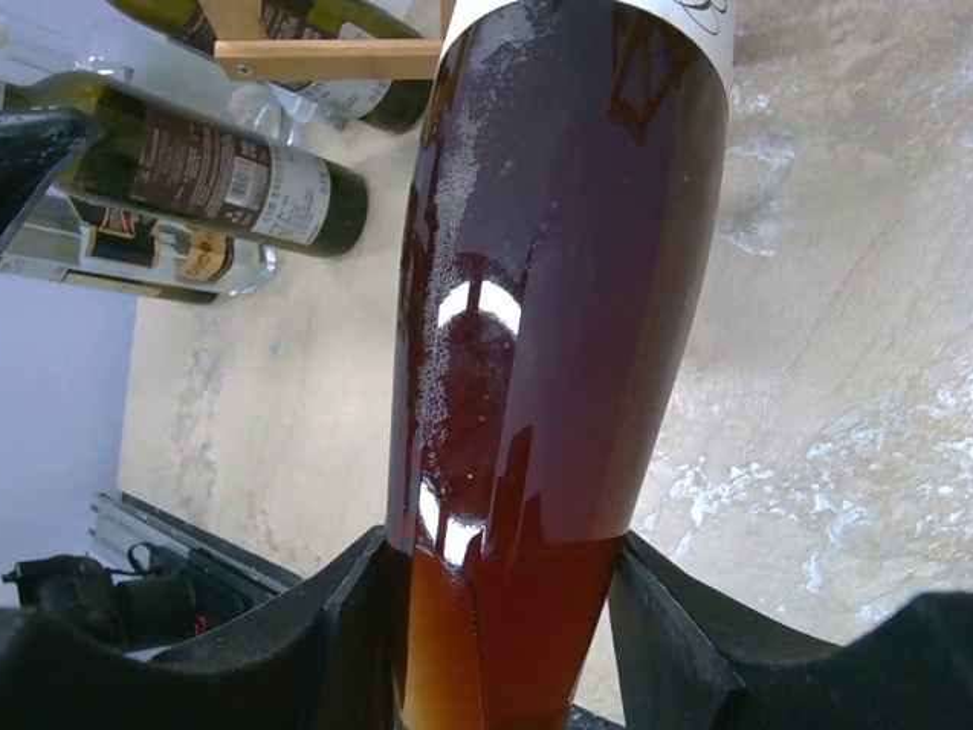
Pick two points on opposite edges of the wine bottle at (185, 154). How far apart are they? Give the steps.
Real size ≈ 6.8 cm
Edge pixels: (162, 217), (201, 114)
Size in the image = √((201 − 162)² + (217 − 114)²) = 110 px
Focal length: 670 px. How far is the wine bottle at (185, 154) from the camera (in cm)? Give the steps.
Distance from the camera = focal length × real size ÷ size in the image = 670 × 6.8 ÷ 110 = 41.4 cm
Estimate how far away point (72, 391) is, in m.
0.78
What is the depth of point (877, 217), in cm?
27.2
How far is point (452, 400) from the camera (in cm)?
11.7
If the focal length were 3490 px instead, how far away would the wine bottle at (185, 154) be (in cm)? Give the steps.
Distance from the camera = focal length × real size ÷ size in the image = 3490 × 6.8 ÷ 110 = 215.7 cm
